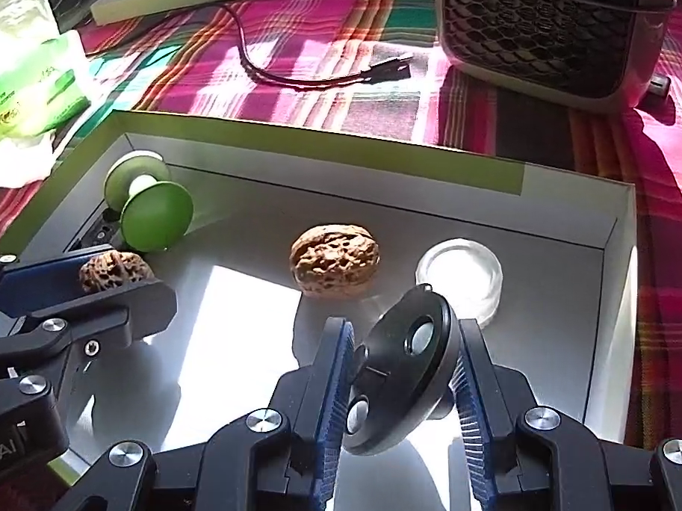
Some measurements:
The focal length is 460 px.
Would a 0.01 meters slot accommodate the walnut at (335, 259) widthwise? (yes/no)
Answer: No.
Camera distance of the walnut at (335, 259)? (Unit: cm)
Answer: 14.4 centimeters.
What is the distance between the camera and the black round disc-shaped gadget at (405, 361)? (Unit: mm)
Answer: 101 millimeters.
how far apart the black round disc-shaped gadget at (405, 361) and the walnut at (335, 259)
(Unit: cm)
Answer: 5.2 centimeters.
